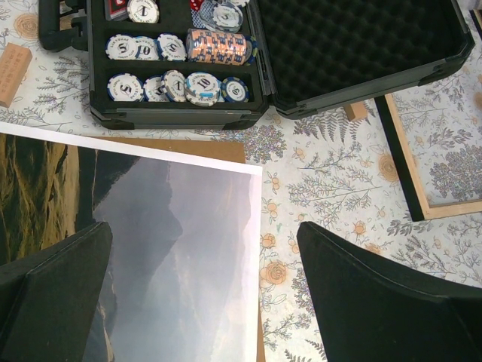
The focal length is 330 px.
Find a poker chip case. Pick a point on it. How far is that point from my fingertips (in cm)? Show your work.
Where the fingertips would meet: pixel (206, 225), depth: about 14.9 cm
Poker chip case: pixel (348, 50), depth: about 38.5 cm
Forward = object depth - fingertip depth = 38.5 - 14.9 = 23.6 cm
Right of the fingertips: about 16.7 cm
Down from the fingertips: about -17.8 cm
Total distance = sqrt(forward^2 + right^2 + down^2) = sqrt(23.6^2 + 16.7^2 + (-17.8)^2) = 34.0 cm
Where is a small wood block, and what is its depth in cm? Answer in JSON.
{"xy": [10, 69], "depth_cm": 36.5}
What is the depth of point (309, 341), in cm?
38.0
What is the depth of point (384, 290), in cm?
7.7
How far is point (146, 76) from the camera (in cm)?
38.1
